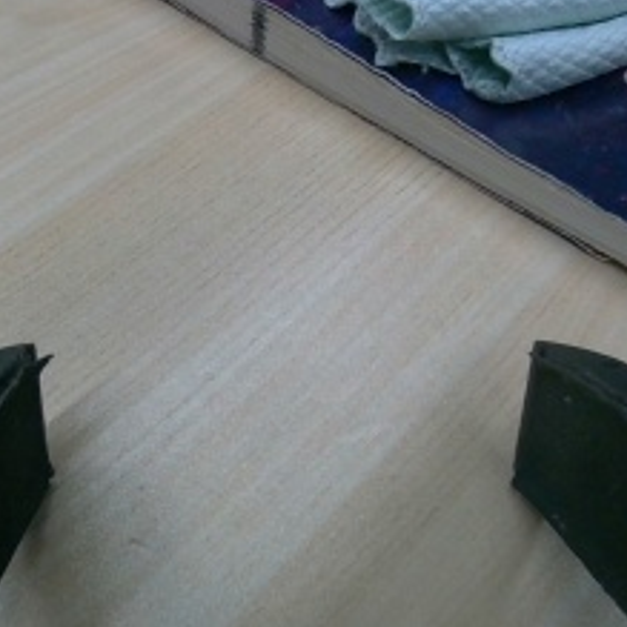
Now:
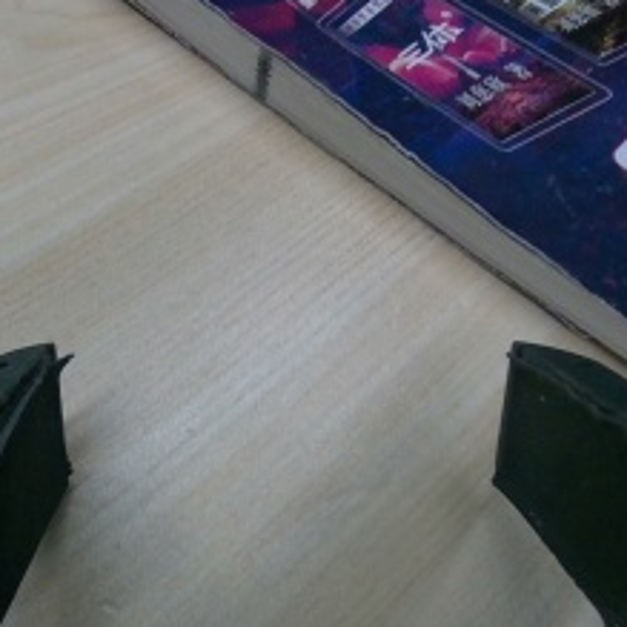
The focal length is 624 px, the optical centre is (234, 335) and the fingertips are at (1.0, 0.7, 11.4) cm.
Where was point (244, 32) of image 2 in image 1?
out of view
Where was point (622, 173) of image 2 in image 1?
out of view
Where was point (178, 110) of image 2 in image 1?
[178, 71]
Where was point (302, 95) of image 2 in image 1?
[298, 45]
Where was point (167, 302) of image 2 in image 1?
[176, 254]
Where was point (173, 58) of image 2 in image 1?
[169, 22]
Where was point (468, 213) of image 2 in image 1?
[475, 145]
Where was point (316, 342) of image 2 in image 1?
[327, 281]
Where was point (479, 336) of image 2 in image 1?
[493, 266]
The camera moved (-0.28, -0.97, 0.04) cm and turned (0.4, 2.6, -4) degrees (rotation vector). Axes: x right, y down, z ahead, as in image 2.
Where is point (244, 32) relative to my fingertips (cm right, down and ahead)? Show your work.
Same point in image 1: out of view, so can't triangulate
Depth by eye ≈ 14.5 cm
Right of the camera = (x - centre x) · depth / focal length = (244 - 234) · 14.5 / 624 = 0.2 cm
Down from the camera = (y - centre y) · depth / focal length = (32 - 335) · 14.5 / 624 = -7.0 cm
From the fingertips = (right, down, depth) - fingertips = (0.2, -7.0, 14.5) - (1.0, 0.7, 11.4) = (-0.8, -7.7, 3.1) cm
Would closing now pinch that exact spot? no
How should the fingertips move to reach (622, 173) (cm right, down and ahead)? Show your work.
Same point in image 1: out of view, so can't triangulate
Depth by eye ≈ 13.7 cm
Right of the camera = (x - centre x) · depth / focal length = (622 - 234) · 13.7 / 624 = 8.5 cm
Down from the camera = (y - centre y) · depth / focal length = (173 - 335) · 13.7 / 624 = -3.6 cm
From the fingertips = (right, down, depth) - fingertips = (8.5, -3.6, 13.7) - (1.0, 0.7, 11.4) = (7.5, -4.3, 2.3) cm
Would closing now pinch that exact spot? no
